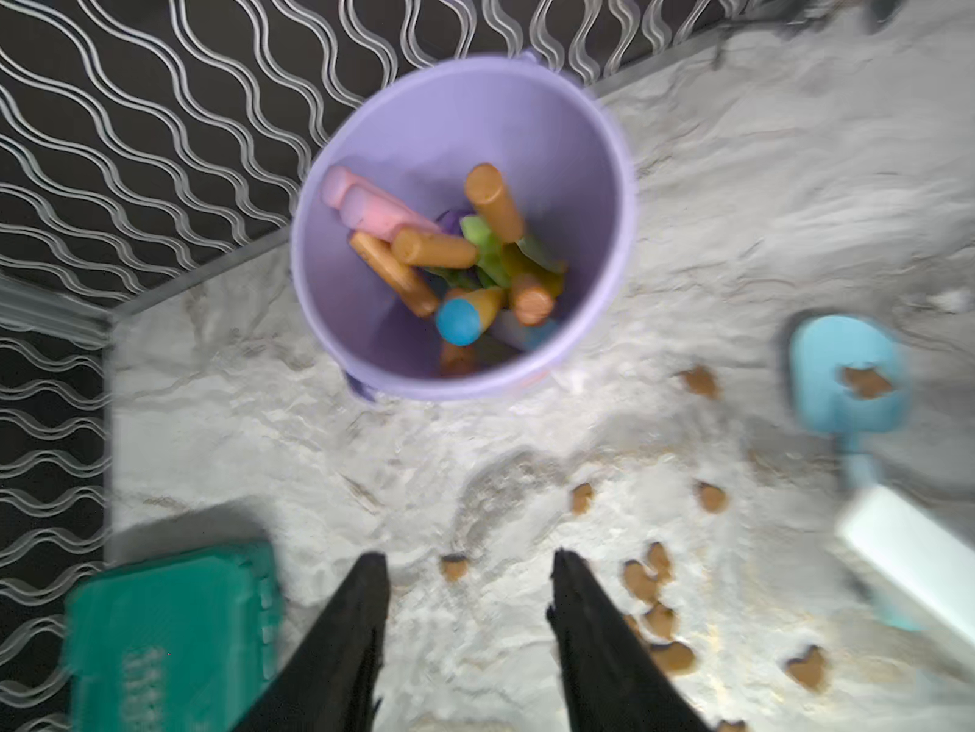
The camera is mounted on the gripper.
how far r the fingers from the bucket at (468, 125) 28.2 cm
